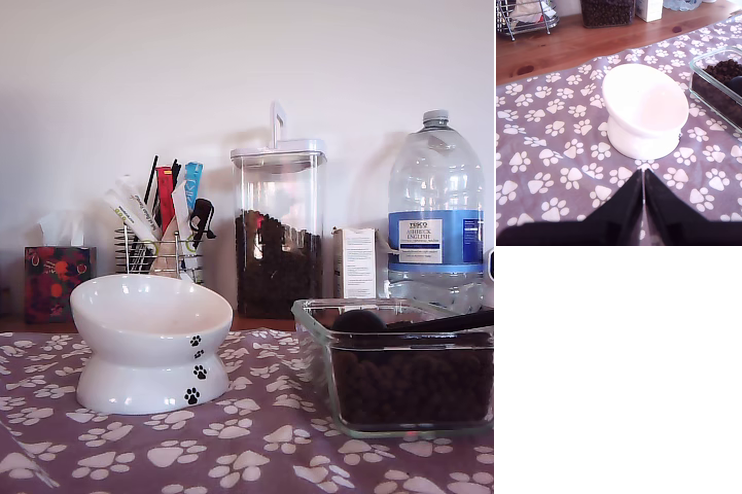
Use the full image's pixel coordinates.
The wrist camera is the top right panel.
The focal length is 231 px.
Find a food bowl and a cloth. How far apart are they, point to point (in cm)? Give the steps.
Food bowl: pixel (642, 109), depth ≈ 35.5 cm
Cloth: pixel (573, 91), depth ≈ 44.1 cm
Difference in the image plane ≈ 13.4 cm
Depth difference = 44.1 - 35.5 = 8.6 cm
Straight-line distance = sqrt(difference in the image plane^2 + depth difference^2) = sqrt(13.4^2 + 8.6^2) = 15.9 cm
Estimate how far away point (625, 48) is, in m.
0.565
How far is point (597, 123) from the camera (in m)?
0.385
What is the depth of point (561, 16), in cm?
67.3
